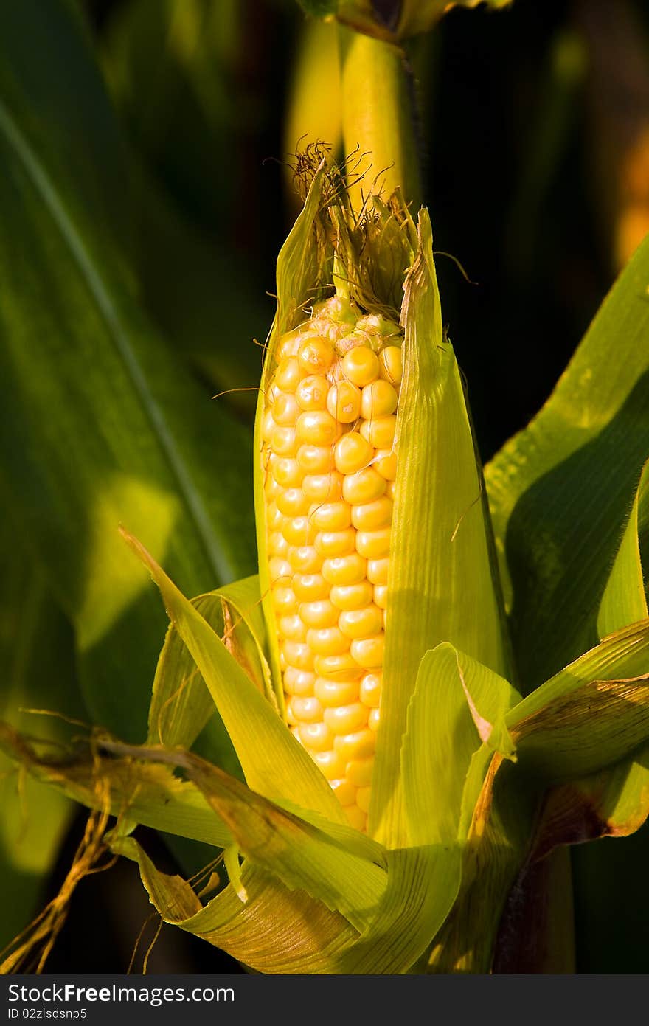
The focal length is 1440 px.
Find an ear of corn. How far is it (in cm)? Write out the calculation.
Location: (363, 496)
Opposite edges: (332, 173), (383, 840)
Size in the image = √((383 − 332)² + (840 − 173)²) = 669 px
Physical size ≈ 19.6 cm
Distance = focal length × physical size / size in the image = 1440 × 19.6 / 669 = 42.2 cm
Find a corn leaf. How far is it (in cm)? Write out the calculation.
Location: (436, 535)
Opposite edges: (405, 842), (425, 217)
Size in the image = √((425 − 405)² + (842 − 217)²) = 625 px
Physical size ≈ 18.0 cm
Distance = focal length × physical size / size in the image = 1440 × 18.0 / 625 = 41.5 cm
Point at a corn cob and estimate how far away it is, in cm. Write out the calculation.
Location: (331, 534)
Opposite edges: (331, 299), (360, 829)
Size in the image = √((360 − 331)² + (829 − 299)²) = 531 px
Physical size ≈ 15.6 cm
Distance = focal length × physical size / size in the image = 1440 × 15.6 / 531 = 42.3 cm
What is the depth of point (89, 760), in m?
0.363
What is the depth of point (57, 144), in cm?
60.8
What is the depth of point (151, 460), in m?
0.567
